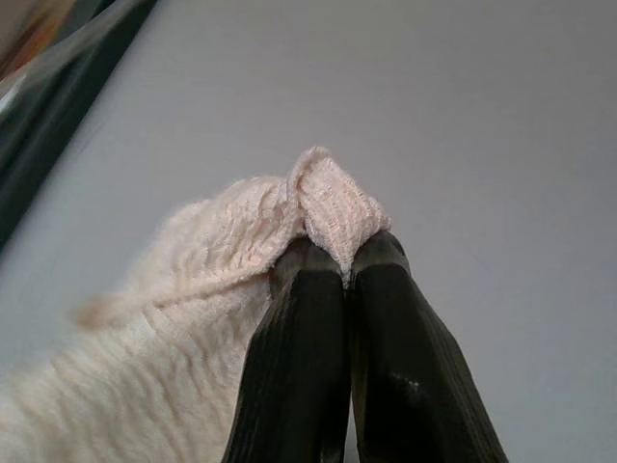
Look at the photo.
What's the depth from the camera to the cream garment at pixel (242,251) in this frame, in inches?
Maybe 4.0 inches.
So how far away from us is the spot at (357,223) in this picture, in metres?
Somewhere near 0.084 metres.
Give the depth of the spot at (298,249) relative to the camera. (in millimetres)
Estimated at 83 millimetres.
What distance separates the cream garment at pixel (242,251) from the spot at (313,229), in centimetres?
Looks like 2.6 centimetres.
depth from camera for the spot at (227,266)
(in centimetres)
I'd estimate 10.0 centimetres.
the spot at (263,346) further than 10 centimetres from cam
no
